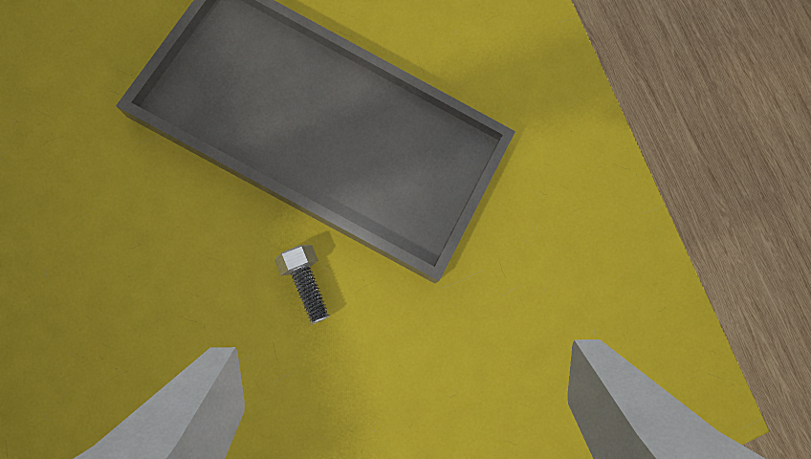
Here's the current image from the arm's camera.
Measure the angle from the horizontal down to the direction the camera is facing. 77 deg
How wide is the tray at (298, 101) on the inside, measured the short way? 11.8 centimetres
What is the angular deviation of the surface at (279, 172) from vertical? 90 deg
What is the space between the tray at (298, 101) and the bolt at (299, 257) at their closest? 2.0 centimetres
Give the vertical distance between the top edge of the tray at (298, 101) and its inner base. 1.2 centimetres
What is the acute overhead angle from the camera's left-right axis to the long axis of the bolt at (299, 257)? 66 deg
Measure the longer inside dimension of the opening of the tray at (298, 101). 25.1 centimetres
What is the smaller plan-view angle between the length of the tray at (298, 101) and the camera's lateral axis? 28 deg
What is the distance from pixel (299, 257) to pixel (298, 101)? 12.6 centimetres
